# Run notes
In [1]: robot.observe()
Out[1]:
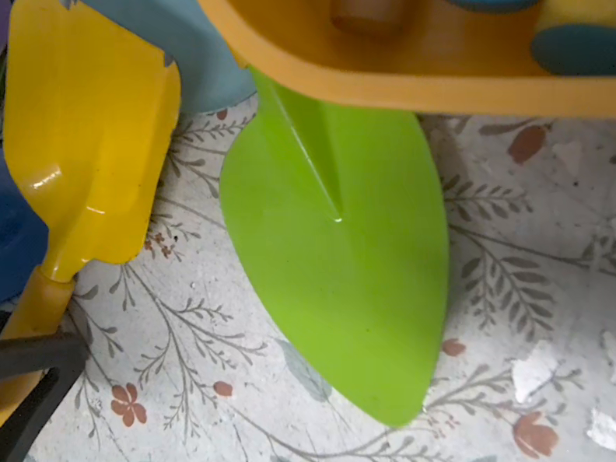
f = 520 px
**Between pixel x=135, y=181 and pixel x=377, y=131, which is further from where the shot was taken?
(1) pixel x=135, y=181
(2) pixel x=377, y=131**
(1)

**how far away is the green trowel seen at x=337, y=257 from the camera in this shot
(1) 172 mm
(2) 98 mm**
(1)

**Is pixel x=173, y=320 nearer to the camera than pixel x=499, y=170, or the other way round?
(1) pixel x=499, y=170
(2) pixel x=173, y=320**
(1)

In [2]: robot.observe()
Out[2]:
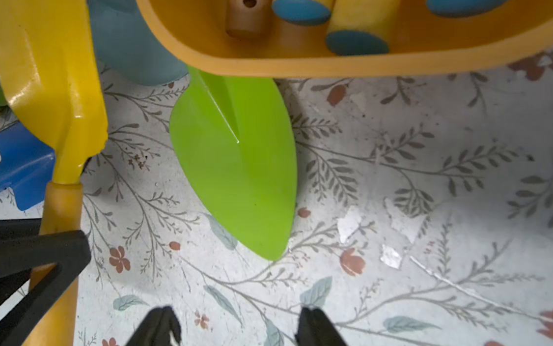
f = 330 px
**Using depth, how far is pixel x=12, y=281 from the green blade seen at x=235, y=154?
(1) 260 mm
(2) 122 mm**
(2)

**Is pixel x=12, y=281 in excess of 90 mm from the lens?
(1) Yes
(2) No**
(1)

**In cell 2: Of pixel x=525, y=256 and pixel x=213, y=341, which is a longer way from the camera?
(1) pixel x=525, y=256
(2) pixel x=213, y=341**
(2)

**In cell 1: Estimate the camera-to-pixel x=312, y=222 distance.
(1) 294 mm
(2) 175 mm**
(2)

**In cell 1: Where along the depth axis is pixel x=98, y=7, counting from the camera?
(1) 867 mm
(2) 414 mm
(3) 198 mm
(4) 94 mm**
(3)

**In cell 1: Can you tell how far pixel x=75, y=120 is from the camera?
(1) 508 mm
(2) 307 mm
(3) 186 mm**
(3)

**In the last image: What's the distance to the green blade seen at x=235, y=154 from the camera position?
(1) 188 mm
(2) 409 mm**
(1)

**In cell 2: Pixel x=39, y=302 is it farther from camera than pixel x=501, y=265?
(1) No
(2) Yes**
(1)

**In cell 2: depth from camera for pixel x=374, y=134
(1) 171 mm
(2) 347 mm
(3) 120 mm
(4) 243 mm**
(1)

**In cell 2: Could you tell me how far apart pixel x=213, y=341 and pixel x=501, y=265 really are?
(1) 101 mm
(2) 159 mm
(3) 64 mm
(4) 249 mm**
(2)

